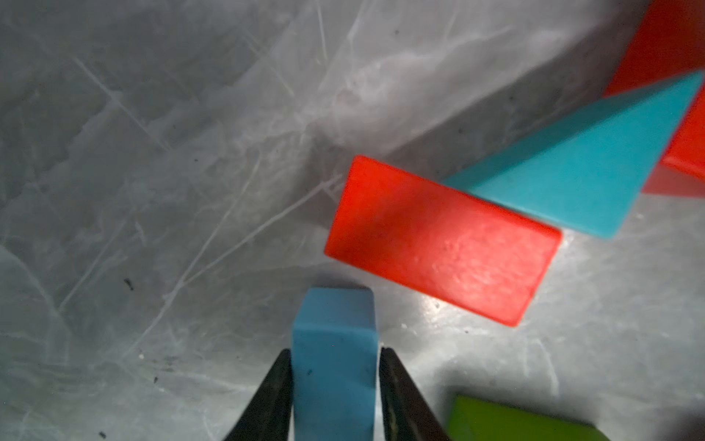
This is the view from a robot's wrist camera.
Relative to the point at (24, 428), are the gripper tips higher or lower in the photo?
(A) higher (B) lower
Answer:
(A) higher
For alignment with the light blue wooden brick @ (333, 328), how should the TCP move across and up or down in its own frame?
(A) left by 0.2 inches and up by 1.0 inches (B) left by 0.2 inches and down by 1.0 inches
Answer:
(A) left by 0.2 inches and up by 1.0 inches
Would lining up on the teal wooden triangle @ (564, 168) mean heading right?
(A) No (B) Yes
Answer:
(B) Yes
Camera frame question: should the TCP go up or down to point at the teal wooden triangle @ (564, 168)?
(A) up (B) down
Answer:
(A) up
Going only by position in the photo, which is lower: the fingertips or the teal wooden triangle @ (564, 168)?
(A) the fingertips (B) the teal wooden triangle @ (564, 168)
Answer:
(A) the fingertips
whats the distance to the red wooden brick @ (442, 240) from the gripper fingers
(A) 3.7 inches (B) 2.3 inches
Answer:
(B) 2.3 inches
